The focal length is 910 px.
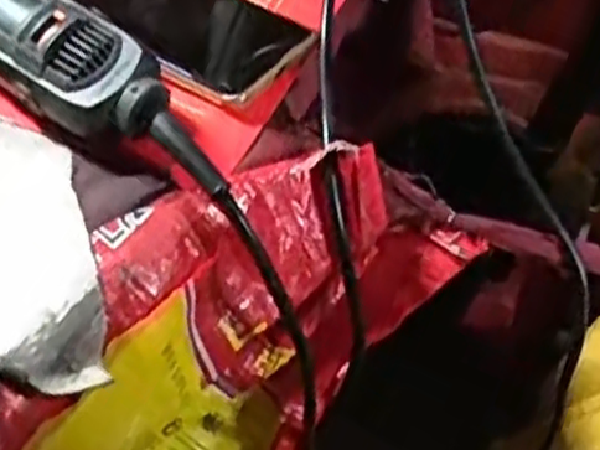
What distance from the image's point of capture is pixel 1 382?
0.312 m

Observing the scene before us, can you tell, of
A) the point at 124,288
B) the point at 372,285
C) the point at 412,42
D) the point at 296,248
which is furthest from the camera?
the point at 412,42

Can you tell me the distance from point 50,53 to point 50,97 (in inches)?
0.73

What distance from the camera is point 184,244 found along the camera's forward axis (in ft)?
1.245

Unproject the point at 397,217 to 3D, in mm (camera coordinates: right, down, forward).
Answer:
(51, -4, 476)

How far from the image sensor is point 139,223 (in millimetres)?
371

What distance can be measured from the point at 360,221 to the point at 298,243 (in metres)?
0.038

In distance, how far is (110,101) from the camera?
0.372 meters

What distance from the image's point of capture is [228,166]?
1.342ft

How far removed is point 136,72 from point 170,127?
2.7cm

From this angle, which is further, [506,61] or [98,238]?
[506,61]

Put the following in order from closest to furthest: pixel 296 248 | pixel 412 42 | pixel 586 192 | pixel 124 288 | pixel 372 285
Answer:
pixel 124 288, pixel 296 248, pixel 372 285, pixel 412 42, pixel 586 192

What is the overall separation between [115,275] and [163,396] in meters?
0.060

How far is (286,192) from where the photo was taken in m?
0.420

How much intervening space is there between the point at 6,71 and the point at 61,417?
6.20 inches

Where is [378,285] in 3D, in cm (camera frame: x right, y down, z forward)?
(4.2, 3.2, 48.9)

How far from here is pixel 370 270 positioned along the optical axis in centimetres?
48.6

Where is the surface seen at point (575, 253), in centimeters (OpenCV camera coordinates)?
(15.1, 1.6, 51.0)

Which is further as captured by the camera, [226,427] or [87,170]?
[226,427]

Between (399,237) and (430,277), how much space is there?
27mm

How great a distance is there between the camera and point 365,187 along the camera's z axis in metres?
0.436

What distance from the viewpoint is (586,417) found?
682mm

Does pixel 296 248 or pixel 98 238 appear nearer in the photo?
pixel 98 238
